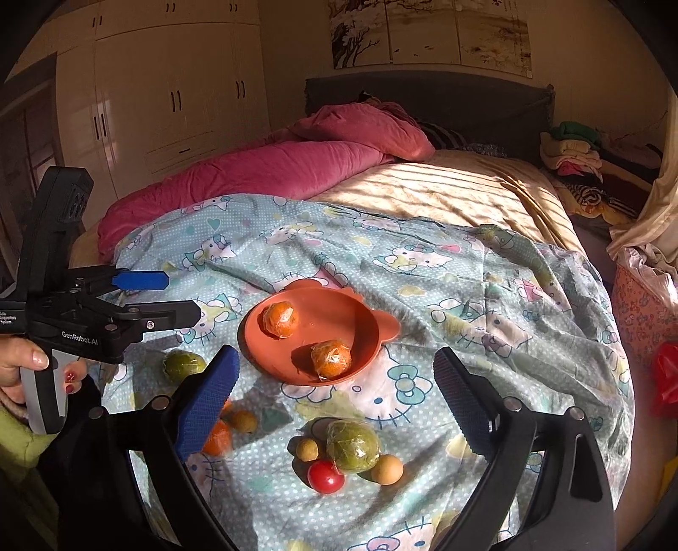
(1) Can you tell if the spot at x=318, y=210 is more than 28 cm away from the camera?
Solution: yes
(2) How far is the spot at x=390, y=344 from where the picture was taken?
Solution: Looks like 25.7 cm.
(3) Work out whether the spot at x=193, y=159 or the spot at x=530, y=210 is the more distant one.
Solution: The spot at x=193, y=159 lies farther out.
